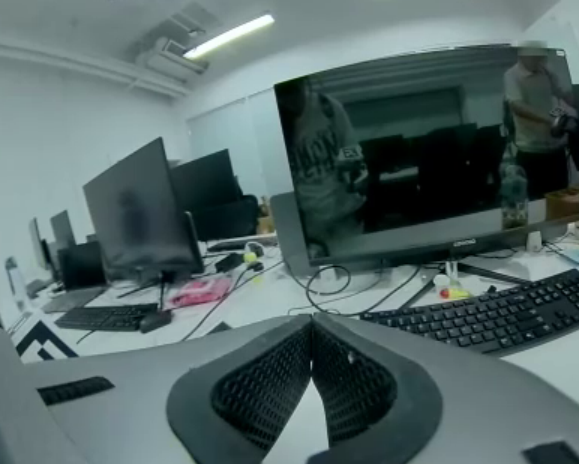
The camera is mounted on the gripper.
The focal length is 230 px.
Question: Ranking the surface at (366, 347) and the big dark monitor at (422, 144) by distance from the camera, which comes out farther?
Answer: The big dark monitor at (422, 144).

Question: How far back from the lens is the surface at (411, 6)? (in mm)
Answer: 1906 millimeters.

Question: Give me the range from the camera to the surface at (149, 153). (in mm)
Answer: 539 millimeters.

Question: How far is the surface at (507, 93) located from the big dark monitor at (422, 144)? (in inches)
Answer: 7.8 inches.

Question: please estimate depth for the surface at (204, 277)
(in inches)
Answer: 31.8 inches.

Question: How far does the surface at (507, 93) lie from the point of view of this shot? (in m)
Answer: 0.252 meters.

